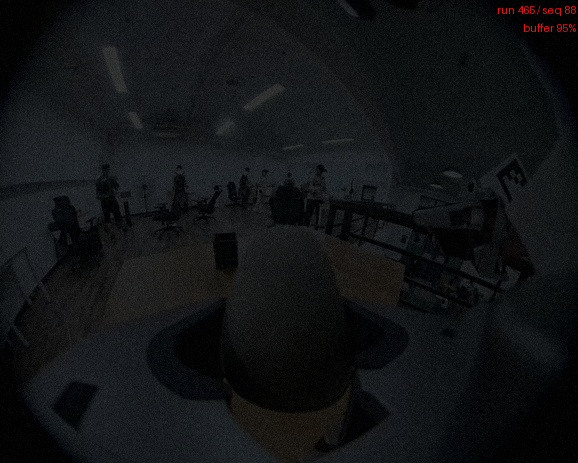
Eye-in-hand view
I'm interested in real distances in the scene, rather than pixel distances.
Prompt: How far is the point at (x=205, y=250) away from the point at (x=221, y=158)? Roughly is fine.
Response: The actual distance between the point at (x=205, y=250) and the point at (x=221, y=158) is close to 5.4 metres.

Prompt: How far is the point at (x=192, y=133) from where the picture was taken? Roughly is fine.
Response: The estimated depth of the point at (x=192, y=133) from the camera is 3.5 metres.

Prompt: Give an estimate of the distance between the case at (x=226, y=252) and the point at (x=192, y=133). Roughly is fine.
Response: From the case at (x=226, y=252) to the point at (x=192, y=133) it is 5.5 metres.

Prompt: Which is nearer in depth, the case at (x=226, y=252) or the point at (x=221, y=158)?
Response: In the comparison between the case at (x=226, y=252) and the point at (x=221, y=158), the closer to the camera is the case at (x=226, y=252).

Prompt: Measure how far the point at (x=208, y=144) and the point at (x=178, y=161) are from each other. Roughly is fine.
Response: The distance of the point at (x=208, y=144) from the point at (x=178, y=161) is about 1.3 metres.

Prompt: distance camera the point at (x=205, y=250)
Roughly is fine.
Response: The distance between the lens and the point at (x=205, y=250) is 0.6 metres.

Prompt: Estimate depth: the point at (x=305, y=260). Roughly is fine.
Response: The camera sees the point at (x=305, y=260) at a depth of 0.1 metres.

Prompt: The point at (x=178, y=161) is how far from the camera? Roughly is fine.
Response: From the lens, the point at (x=178, y=161) is about 3.6 metres away.

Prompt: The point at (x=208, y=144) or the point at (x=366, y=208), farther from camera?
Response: Of the point at (x=208, y=144) and the point at (x=366, y=208), the one with the larger depth is the point at (x=208, y=144).

